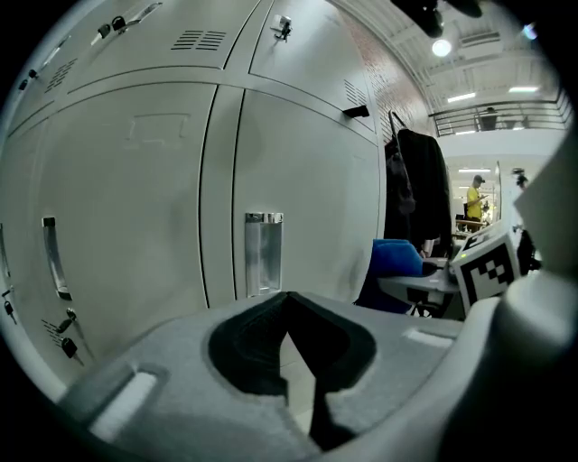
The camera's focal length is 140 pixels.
How far from the camera would you say the spot at 256,115 is?
about 125 millimetres

How far from the camera would you say the blue cloth at 397,263 is?
about 169 millimetres

How far from the camera would you say the spot at 175,293 is?
about 111 millimetres

How far from the camera would you say the spot at 289,153 is?
about 149 millimetres

How far from the camera would you say the spot at 345,193 is?
about 196 millimetres

How far from the camera would you say the spot at 180,237 is?
about 111 millimetres

